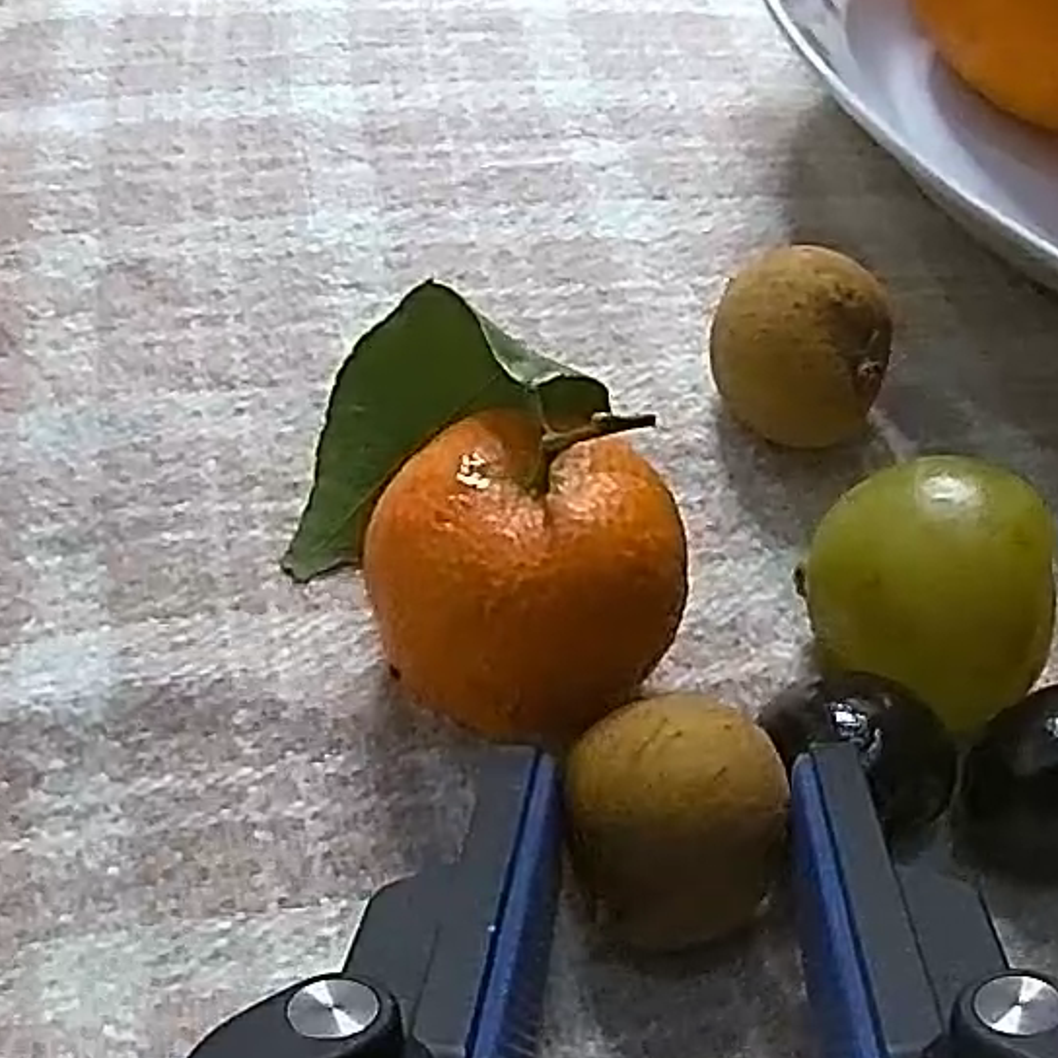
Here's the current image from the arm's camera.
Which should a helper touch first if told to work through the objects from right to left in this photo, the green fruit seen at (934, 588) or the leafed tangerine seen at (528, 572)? the green fruit
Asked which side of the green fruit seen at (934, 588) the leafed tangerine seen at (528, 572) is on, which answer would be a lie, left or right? right
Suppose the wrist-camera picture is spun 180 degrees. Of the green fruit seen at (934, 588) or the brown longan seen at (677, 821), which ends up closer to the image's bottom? the green fruit
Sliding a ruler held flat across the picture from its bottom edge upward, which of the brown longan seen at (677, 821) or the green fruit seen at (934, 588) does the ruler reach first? the brown longan
